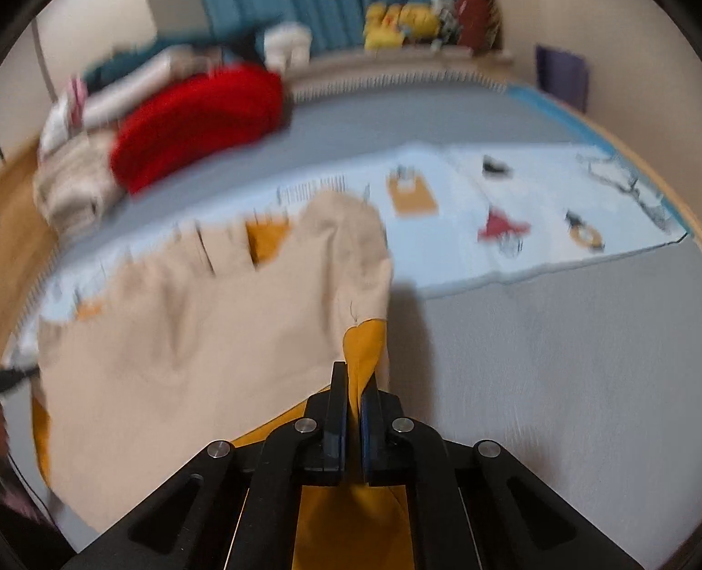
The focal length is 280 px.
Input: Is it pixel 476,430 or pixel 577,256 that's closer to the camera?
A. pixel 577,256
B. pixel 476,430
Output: B
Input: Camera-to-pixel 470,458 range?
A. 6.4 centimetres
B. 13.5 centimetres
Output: A
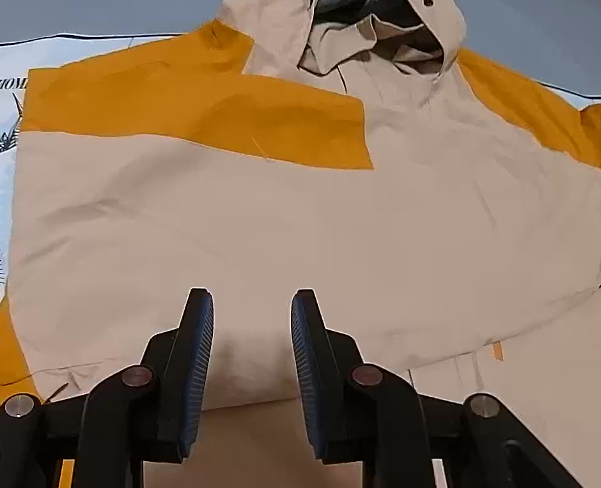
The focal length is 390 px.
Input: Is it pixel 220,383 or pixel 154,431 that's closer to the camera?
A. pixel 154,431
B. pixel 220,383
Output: A
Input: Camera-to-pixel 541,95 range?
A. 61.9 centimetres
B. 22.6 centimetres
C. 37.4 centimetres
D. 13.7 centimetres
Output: C
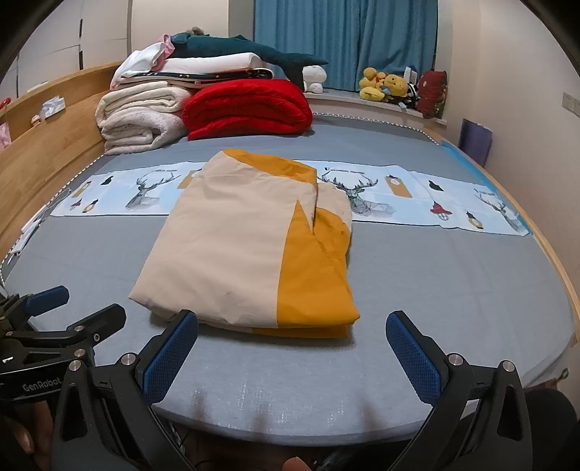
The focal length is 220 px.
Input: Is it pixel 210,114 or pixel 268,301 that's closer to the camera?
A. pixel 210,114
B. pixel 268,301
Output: B
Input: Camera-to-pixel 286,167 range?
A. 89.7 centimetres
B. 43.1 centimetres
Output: B
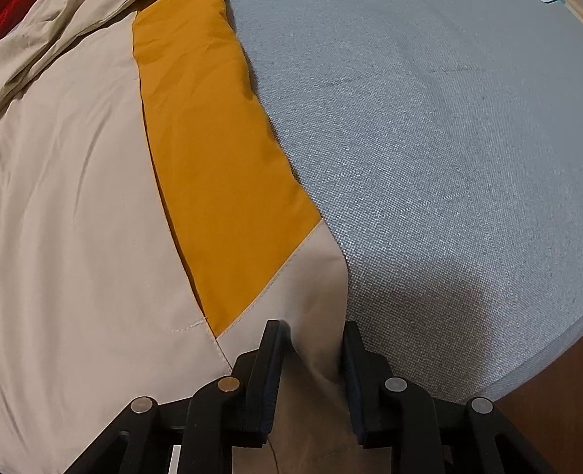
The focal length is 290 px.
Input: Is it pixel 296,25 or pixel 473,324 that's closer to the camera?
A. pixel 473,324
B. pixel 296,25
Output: A
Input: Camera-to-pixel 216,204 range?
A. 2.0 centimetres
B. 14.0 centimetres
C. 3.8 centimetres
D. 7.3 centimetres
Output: B
